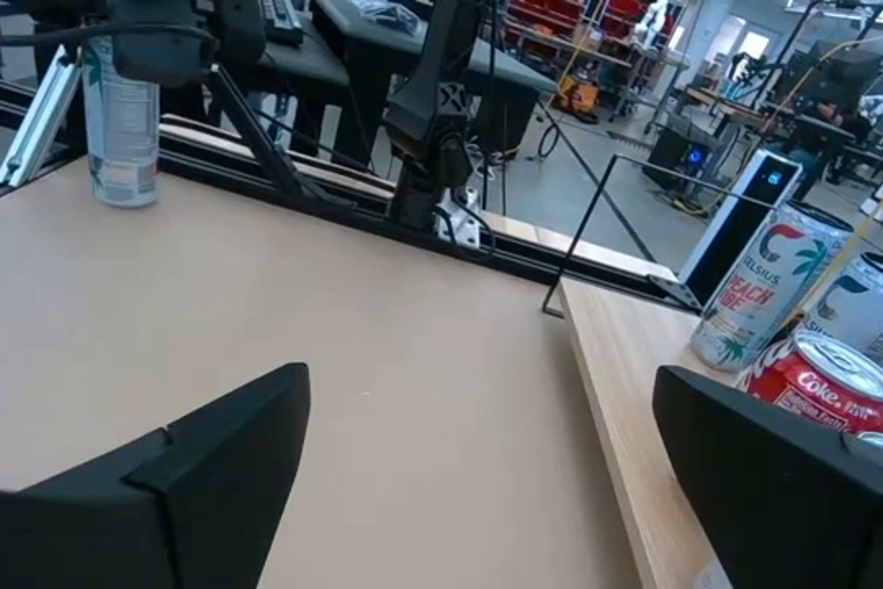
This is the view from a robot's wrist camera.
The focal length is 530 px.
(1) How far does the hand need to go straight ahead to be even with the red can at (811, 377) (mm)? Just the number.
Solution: 146
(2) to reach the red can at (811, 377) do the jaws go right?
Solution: yes
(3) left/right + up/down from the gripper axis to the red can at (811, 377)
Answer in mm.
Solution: right: 185 and down: 79
